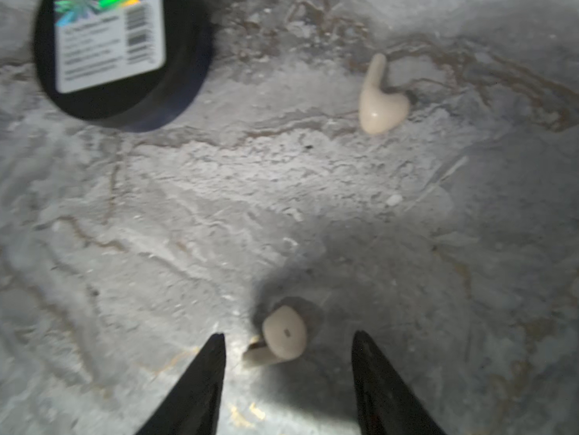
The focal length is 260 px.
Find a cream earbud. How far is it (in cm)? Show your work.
Position in the image: (285, 331)
Edge pixels: (266, 364), (297, 313)
Span in pixels = sqrt((297 - 266)^2 + (364 - 313)^2) = 60 px
Physical span: about 2.5 cm
Depth = focal length * physical span / span in pixels = 260 * 2.5 / 60 = 10.8 cm
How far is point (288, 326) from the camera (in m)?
0.101
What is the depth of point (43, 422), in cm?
13.0
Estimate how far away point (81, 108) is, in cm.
11.4
